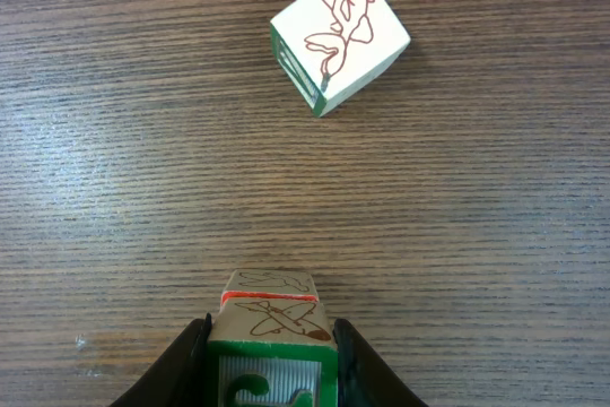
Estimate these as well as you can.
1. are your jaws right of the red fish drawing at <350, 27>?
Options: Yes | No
No
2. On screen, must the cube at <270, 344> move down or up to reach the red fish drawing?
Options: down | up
up
